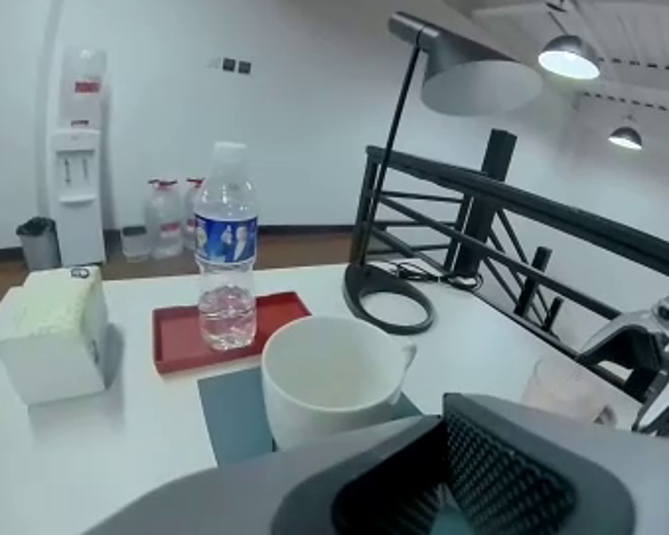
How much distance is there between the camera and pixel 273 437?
19.8 cm

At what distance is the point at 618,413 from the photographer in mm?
263

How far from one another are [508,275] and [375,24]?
2.996 metres

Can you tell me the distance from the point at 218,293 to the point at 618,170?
5136mm

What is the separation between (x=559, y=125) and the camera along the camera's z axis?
3.642 m

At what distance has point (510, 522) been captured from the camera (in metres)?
0.056

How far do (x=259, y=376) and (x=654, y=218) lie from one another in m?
4.951

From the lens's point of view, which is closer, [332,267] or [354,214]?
[332,267]

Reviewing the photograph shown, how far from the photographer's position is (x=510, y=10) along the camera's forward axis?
2.069 metres

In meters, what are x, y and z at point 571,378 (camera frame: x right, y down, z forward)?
(0.222, 0.114, 0.219)

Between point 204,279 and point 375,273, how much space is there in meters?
0.331

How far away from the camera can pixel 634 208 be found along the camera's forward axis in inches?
108.35

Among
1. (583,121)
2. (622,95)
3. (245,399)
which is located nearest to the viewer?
(245,399)

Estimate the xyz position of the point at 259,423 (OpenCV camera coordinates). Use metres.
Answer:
(-0.058, 0.110, 0.208)

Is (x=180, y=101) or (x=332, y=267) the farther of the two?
(x=180, y=101)

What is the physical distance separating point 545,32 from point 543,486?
4.465 m

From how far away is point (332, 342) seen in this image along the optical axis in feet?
0.673

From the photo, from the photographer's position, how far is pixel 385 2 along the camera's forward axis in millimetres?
2215

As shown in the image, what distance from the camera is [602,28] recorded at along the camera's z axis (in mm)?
1791

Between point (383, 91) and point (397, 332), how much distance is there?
281.7cm

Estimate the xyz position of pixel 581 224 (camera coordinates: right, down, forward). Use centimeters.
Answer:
(65.2, -11.9, 61.2)

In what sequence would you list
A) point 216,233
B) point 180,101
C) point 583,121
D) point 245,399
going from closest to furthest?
1. point 245,399
2. point 216,233
3. point 180,101
4. point 583,121

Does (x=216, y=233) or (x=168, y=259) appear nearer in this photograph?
(x=216, y=233)
